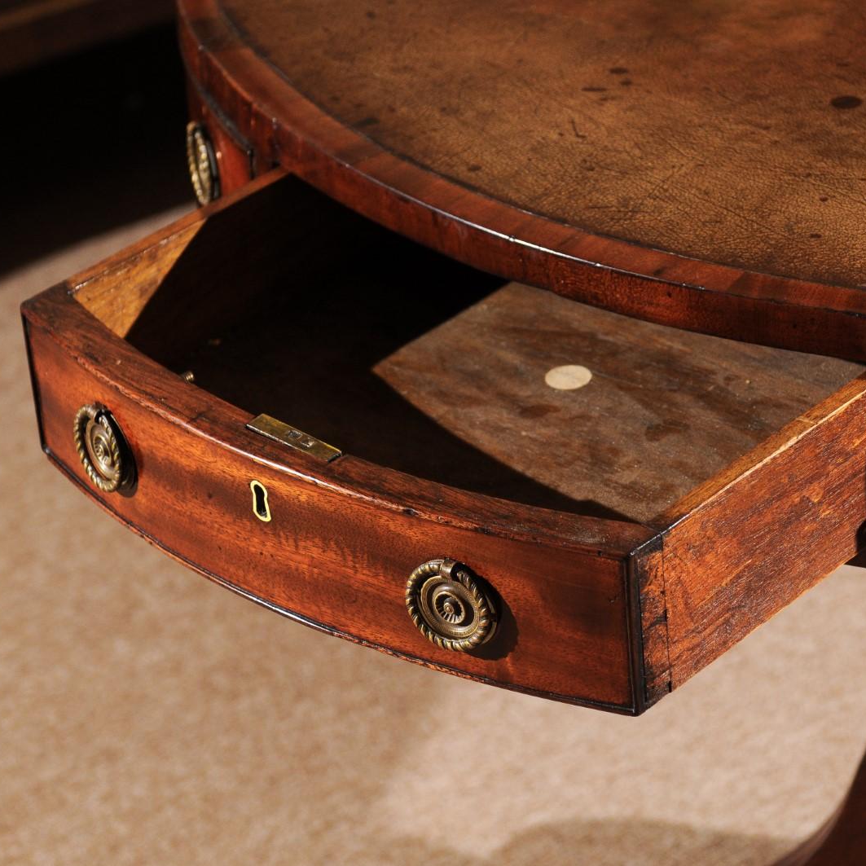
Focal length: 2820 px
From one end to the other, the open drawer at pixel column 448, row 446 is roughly 0.51 m.
